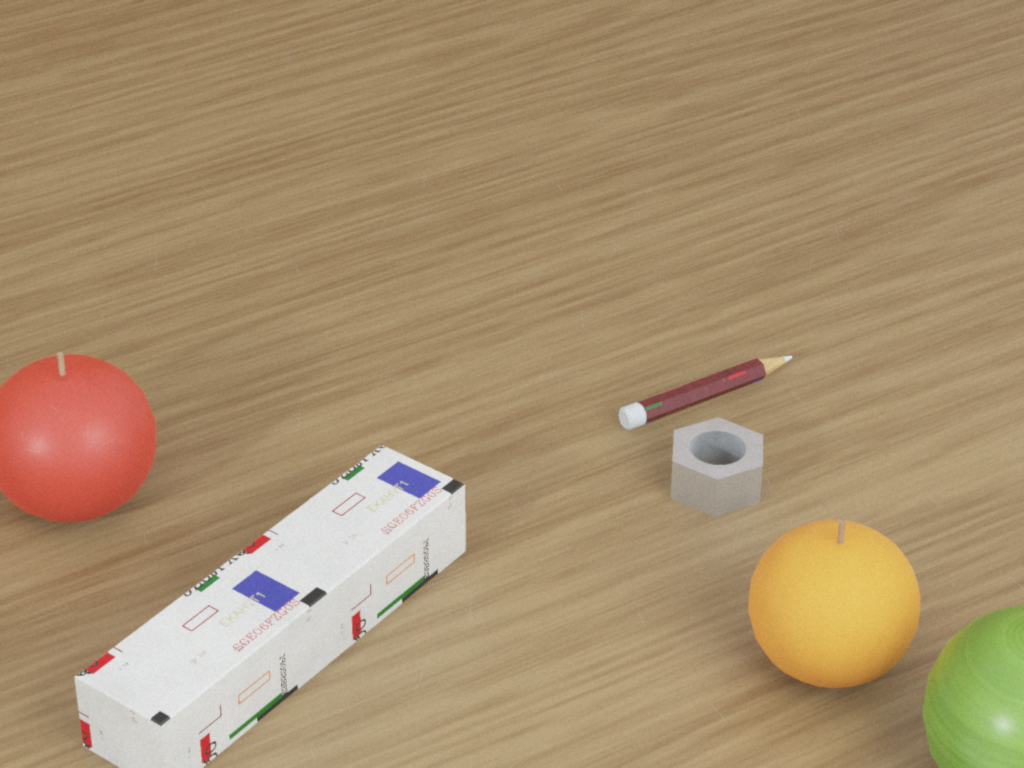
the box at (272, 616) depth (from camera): 100 cm
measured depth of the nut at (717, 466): 110 cm
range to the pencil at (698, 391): 117 cm
